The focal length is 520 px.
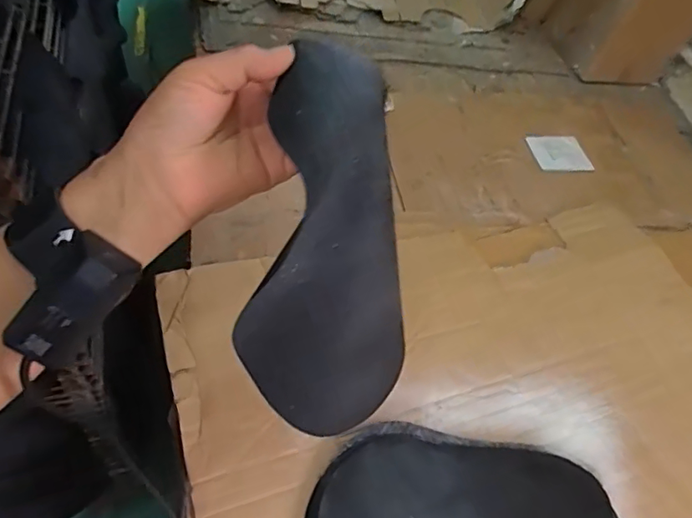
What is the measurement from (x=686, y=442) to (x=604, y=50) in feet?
3.11

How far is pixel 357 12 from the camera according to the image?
1.24 m

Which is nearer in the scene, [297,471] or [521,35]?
[297,471]

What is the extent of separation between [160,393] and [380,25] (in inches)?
37.39

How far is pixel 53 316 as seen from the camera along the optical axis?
24.6cm

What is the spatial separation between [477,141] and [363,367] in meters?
0.87

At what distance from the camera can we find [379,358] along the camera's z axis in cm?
39.4

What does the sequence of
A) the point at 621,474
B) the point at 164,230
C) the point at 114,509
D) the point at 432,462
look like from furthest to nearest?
1. the point at 114,509
2. the point at 621,474
3. the point at 432,462
4. the point at 164,230

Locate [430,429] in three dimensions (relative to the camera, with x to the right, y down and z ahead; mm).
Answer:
(108, 218, 659)

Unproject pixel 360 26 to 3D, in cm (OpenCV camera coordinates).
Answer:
(3.5, -55.0, 122.1)

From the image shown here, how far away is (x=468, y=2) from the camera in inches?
50.31

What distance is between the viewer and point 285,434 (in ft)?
2.06

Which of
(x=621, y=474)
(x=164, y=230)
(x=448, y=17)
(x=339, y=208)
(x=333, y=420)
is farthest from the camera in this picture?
(x=448, y=17)

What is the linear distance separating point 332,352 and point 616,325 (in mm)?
628

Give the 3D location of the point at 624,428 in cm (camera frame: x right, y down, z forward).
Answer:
(38.8, 23.6, 72.1)

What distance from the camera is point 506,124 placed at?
1.14 m

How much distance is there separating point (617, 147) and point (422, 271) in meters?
0.67

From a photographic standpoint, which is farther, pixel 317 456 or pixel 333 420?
pixel 317 456

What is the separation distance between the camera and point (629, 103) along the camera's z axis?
50.14 inches

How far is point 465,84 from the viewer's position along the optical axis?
1192 millimetres

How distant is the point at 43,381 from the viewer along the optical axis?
0.61m

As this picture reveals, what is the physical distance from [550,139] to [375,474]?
82.4cm

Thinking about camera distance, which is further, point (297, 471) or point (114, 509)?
point (114, 509)
